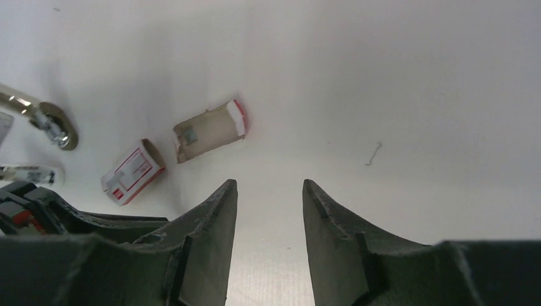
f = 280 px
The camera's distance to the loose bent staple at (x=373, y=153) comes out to 214 millimeters.
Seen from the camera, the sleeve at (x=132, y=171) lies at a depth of 277 millimeters.
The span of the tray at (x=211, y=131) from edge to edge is 39 millimeters.
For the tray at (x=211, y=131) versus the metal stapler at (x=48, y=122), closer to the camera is the tray.
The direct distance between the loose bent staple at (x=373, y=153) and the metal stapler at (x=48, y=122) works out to 367 millimeters.
